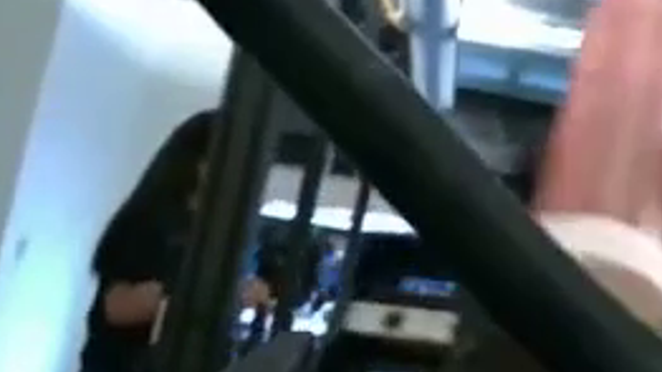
Q: Give me the range from the camera to the spot at column 173, row 31. Answer in metres.
A: 5.10 metres.
Q: Which of the spot at column 29, row 327 and the spot at column 640, row 87 is at the greater distance from the camera?
A: The spot at column 29, row 327.
Q: Range to the spot at column 365, row 330, in metres?
A: 0.23 metres.
Q: Nearer to camera: the spot at column 16, row 39, or the spot at column 516, row 77?
A: The spot at column 16, row 39.
Q: Estimate how far from the lens the spot at column 11, row 153 is. Answer in metres.
A: 4.01 metres.
Q: How far is it from the spot at column 516, row 77 over to the spot at column 29, row 327, in metres?
A: 3.11 metres.
